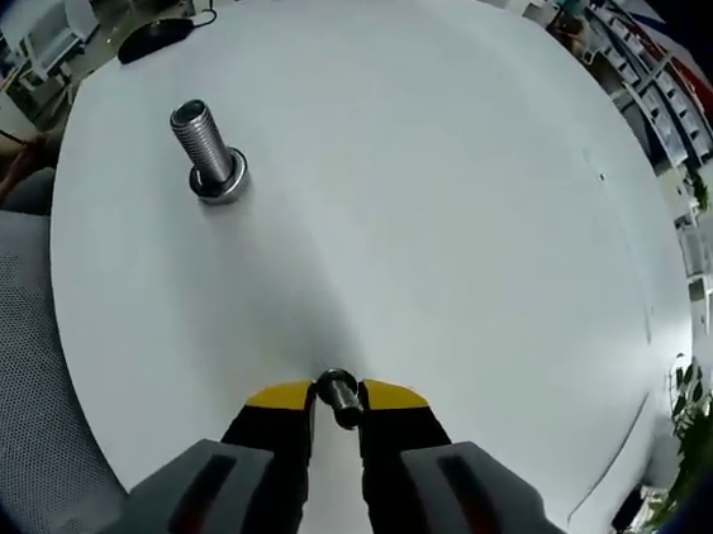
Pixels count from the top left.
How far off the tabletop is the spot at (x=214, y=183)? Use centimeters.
1.8
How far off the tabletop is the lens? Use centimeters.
14.3
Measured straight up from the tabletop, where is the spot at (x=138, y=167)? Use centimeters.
0.0
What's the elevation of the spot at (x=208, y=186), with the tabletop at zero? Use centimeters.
1.7
